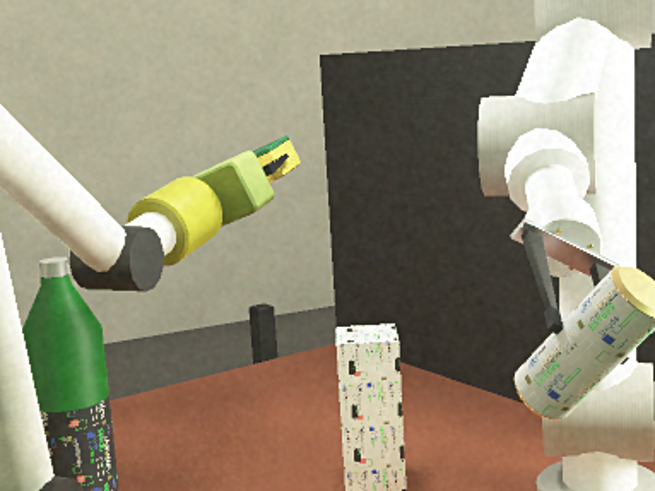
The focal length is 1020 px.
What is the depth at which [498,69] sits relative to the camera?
1.403 m

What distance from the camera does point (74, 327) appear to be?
1.074 meters

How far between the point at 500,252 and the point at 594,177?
0.467 m

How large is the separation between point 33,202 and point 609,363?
0.476 m

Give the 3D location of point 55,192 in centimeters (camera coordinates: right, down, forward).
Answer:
(-22.5, -4.4, 83.6)

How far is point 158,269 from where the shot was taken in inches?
38.42

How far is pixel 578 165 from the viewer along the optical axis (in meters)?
0.975

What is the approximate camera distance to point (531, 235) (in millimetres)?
881

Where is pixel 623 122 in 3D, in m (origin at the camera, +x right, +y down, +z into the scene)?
(0.299, -0.124, 1.033)

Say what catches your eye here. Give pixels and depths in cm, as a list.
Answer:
- bottle (74, 396): 107.8 cm
- can (592, 343): 77.4 cm

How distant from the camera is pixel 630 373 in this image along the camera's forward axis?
1.066m

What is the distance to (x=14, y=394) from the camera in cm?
78.5

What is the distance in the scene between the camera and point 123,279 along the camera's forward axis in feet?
3.081
